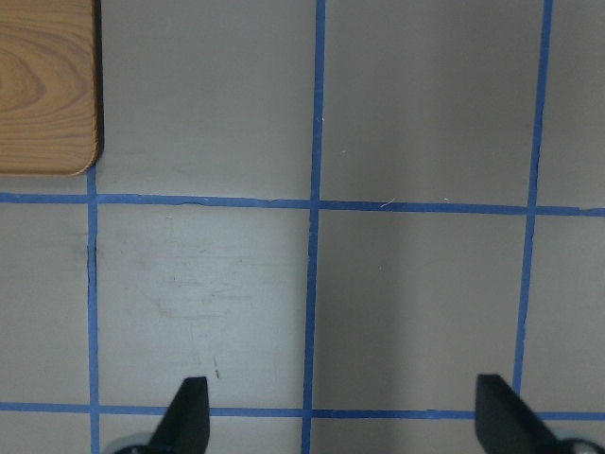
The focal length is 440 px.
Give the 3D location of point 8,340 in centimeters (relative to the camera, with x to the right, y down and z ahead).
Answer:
(-33.2, 12.7, 48.5)

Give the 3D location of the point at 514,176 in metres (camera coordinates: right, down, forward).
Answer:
(0.228, -0.055, 0.480)

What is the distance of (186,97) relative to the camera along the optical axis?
18.34 inches

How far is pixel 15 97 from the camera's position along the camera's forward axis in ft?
1.51

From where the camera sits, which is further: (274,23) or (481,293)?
(481,293)

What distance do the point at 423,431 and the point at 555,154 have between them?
0.35 meters

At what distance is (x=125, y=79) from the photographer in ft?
1.52

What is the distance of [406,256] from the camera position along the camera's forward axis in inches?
19.13

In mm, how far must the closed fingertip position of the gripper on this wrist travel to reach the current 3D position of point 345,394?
366

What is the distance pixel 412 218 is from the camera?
0.48 meters

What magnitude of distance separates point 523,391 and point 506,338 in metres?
0.07

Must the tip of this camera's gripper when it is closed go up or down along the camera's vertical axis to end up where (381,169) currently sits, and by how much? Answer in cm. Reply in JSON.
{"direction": "up", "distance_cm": 12.0}

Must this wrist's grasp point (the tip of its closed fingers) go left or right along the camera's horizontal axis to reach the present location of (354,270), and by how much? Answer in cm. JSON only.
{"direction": "right", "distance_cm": 4.2}

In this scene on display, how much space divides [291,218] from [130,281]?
19.1cm

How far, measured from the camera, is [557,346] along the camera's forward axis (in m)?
0.50

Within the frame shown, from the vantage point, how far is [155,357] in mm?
491

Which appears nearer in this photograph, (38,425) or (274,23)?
(274,23)

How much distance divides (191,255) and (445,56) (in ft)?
1.15

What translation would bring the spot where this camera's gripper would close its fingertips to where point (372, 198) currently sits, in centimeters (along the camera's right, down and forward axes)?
(6.1, -8.9, 31.9)

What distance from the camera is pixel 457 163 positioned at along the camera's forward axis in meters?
0.48

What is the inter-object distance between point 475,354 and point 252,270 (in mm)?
270

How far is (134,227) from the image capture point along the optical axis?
1.566 ft

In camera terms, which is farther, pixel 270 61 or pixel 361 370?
pixel 361 370

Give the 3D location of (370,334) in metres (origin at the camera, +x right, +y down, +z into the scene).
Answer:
(0.071, 0.122, 0.493)

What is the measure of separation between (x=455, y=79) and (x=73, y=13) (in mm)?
408
